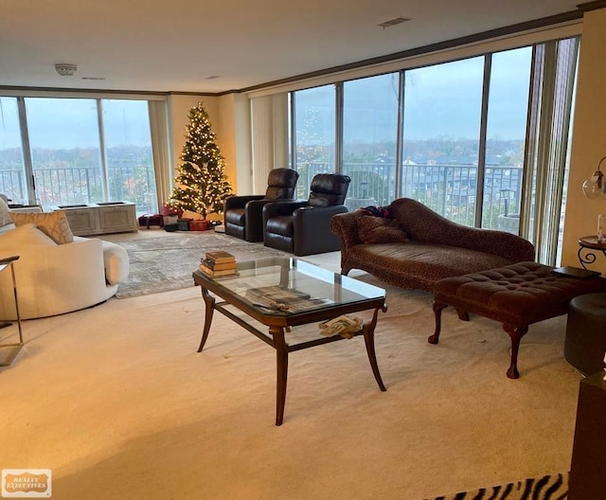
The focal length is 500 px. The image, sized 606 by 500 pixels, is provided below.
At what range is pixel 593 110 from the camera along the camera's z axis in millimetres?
3746

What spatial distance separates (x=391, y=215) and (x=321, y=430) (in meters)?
3.00

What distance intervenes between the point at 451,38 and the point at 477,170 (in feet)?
4.35

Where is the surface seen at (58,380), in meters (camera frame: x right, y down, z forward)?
(-1.43, 0.76, 2.93)

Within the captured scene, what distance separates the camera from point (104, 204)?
26.9 ft

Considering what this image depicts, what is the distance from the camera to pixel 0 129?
7.84 m

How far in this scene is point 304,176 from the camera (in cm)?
800

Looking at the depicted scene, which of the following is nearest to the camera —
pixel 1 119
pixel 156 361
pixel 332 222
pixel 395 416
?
pixel 395 416

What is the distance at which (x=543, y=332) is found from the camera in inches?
140

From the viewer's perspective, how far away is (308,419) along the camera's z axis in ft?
8.14

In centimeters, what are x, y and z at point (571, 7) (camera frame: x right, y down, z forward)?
(203, -183, 380)

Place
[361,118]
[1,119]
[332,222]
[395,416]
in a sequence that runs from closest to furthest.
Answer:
[395,416] < [332,222] < [361,118] < [1,119]

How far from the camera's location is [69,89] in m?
8.07

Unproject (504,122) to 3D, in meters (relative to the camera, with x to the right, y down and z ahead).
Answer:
(1.96, -1.24, 4.91)

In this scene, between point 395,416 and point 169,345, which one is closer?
point 395,416

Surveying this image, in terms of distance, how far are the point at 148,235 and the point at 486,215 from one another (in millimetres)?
5035

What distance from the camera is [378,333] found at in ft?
11.8

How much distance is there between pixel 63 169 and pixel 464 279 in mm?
7339

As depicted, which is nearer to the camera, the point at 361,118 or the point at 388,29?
the point at 388,29

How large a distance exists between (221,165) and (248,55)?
3220mm

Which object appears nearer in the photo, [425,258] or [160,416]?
[160,416]

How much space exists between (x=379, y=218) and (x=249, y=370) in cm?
238

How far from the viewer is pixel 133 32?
441cm
